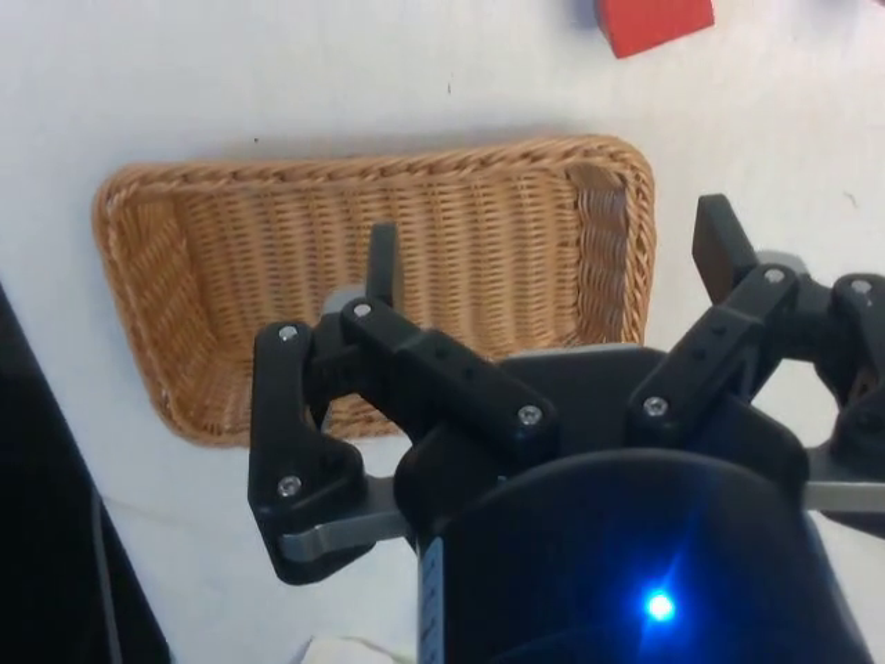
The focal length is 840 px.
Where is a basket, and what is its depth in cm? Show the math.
Position in the image: (180, 347)
Edges: (118, 309), (653, 273)
Apparent size = sqrt((653 - 118)**2 + (309 - 273)**2) = 536 px
Actual size ~ 30.2 cm
Depth = focal length * actual size / apparent size = 840 * 30.2 / 536 = 47.3 cm
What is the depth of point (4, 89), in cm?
46.0
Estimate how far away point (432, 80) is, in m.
0.463
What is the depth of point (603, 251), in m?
0.500
